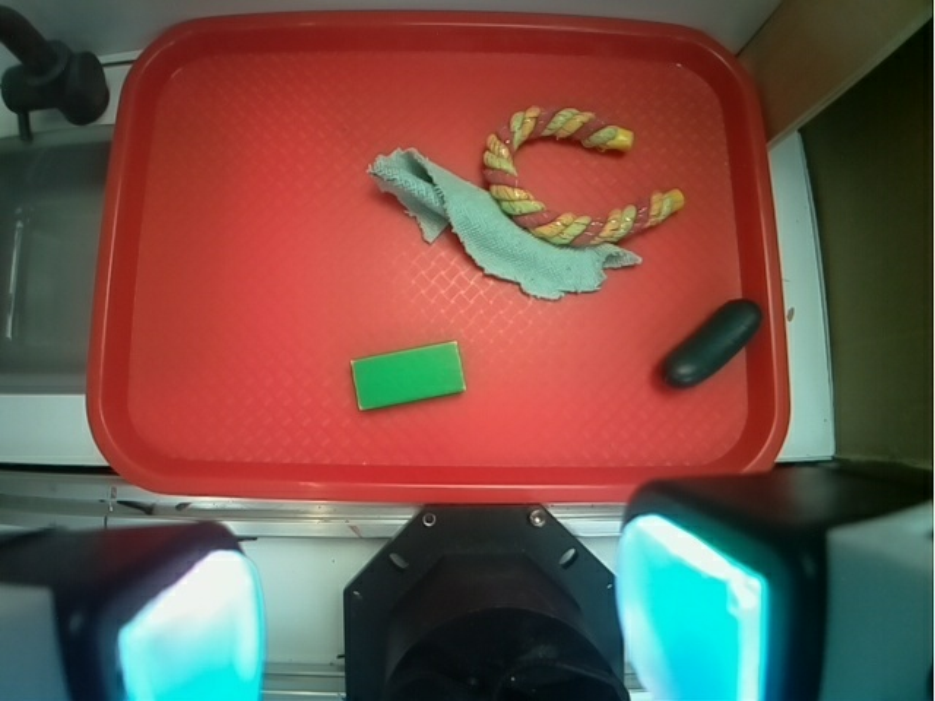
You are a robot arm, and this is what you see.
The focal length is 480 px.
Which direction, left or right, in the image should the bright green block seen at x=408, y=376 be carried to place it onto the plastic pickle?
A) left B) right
B)

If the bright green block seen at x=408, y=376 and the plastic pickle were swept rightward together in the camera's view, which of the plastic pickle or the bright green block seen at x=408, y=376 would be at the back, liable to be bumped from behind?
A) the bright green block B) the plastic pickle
A)

